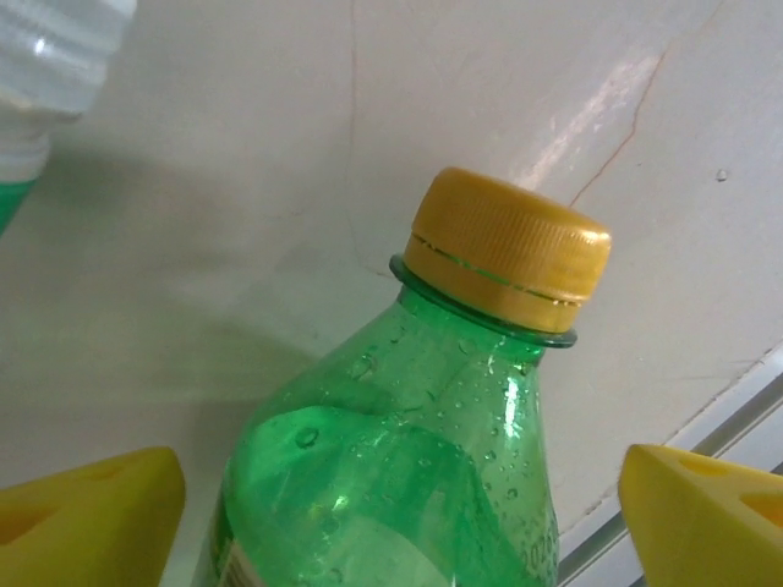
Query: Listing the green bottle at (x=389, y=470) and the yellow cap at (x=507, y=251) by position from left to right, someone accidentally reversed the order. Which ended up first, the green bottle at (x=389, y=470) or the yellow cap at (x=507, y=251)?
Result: the yellow cap
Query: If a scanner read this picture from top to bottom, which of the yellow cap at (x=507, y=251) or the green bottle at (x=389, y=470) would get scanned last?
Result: the green bottle
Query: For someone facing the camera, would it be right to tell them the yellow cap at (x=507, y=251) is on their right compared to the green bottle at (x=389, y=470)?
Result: no
